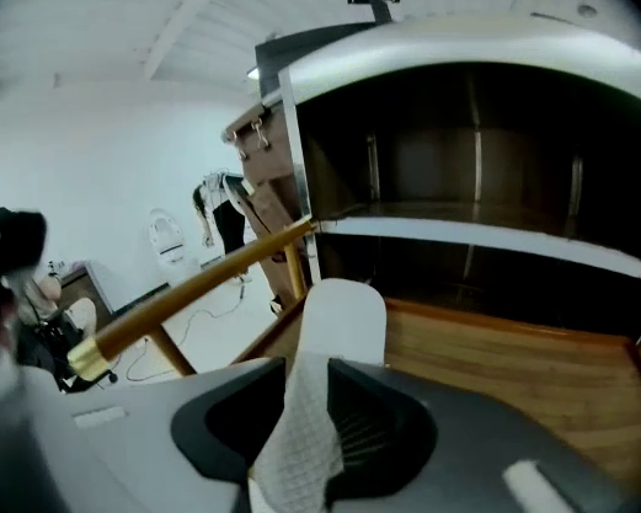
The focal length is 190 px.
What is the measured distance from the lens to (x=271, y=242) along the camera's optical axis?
272 millimetres

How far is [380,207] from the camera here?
0.489 meters

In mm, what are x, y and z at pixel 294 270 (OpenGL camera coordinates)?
(-46, -24, -330)

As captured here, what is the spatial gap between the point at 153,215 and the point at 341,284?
2299mm

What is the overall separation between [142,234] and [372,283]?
2296 mm

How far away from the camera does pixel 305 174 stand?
0.342m

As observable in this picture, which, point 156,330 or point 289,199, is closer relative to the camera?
point 156,330

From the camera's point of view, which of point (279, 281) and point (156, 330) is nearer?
point (156, 330)

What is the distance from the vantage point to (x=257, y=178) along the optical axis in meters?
0.446

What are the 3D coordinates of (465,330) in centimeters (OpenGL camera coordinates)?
(21.5, -10.5, -22.6)

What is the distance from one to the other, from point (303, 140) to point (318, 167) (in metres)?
0.070

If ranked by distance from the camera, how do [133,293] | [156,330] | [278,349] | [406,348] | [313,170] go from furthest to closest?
1. [133,293]
2. [313,170]
3. [278,349]
4. [406,348]
5. [156,330]

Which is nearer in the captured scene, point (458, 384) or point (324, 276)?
point (458, 384)

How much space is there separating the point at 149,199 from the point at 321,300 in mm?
2372

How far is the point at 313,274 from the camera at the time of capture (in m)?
0.434

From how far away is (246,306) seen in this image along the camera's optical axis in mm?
1776

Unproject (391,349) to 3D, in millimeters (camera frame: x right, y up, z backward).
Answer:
(95, -122, -222)

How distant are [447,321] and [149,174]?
2625mm

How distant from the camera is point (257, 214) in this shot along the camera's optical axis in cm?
43.8

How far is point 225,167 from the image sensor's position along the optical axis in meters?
2.289

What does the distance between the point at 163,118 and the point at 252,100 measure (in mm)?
1559

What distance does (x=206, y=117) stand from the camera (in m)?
1.919

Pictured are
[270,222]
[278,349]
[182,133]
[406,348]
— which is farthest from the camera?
[182,133]
